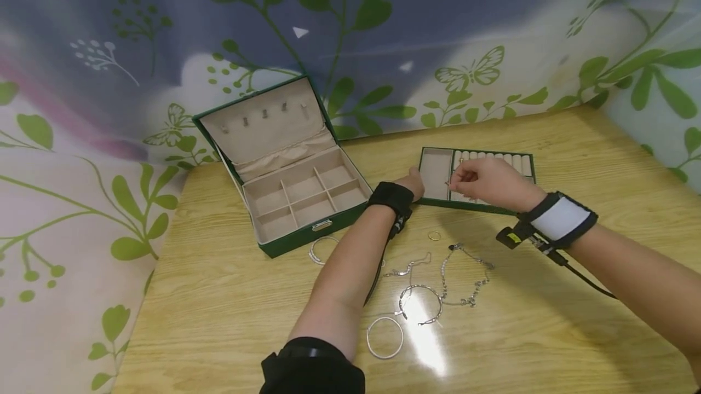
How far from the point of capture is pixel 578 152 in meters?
0.57

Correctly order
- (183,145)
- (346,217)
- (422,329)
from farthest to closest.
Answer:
(183,145) > (346,217) > (422,329)

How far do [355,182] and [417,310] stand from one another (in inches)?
11.44

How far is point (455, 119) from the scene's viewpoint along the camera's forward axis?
0.62 meters

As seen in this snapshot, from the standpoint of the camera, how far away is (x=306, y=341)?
0.884ft

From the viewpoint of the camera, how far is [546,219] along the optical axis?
0.989 feet

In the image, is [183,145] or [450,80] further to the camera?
[183,145]

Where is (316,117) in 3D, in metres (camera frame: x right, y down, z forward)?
(-0.070, -0.181, 0.564)

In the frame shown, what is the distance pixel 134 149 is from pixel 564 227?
2.394ft

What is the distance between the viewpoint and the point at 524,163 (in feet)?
1.78

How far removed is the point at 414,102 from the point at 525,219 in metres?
0.37

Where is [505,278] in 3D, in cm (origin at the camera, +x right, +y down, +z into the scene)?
(24.4, 14.3, 43.4)

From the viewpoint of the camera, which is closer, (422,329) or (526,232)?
(526,232)

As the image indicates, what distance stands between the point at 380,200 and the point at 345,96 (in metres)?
0.28

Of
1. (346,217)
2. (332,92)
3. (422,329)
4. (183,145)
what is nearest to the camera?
(422,329)

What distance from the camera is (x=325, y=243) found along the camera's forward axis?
511mm

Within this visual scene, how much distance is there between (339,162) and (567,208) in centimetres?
42.9

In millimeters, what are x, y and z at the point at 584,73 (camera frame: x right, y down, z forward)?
(470, -278, 555)

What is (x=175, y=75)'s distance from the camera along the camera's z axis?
0.48 metres

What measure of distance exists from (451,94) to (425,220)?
0.29 m

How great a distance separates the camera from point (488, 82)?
518mm

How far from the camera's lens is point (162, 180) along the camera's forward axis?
60.0 cm

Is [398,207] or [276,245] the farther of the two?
[276,245]
